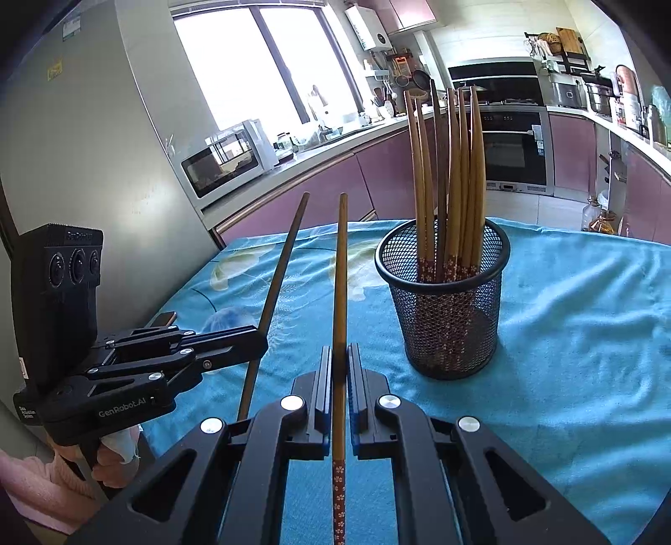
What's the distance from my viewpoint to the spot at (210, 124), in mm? It's 1051 mm away.
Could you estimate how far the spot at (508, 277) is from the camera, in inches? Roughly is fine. 9 in.
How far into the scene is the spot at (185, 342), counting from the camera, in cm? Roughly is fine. The depth is 14 cm.
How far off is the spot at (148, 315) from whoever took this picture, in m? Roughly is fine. Depth: 0.52 m.
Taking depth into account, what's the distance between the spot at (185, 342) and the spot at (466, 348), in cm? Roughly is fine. My estimate is 18 cm.
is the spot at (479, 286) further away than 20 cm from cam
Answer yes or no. no
